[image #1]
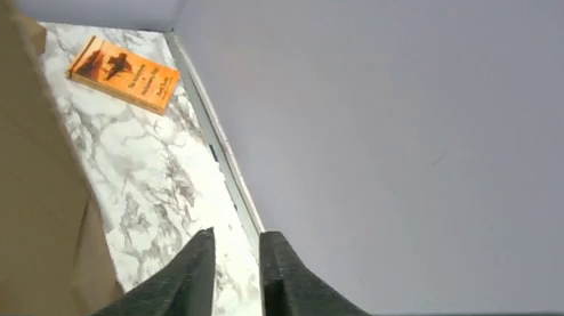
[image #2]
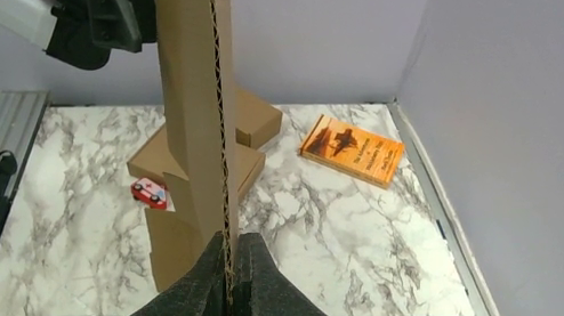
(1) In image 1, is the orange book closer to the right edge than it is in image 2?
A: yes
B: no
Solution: B
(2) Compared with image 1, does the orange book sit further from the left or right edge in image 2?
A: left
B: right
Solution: A
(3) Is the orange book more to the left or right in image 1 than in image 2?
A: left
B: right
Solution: A
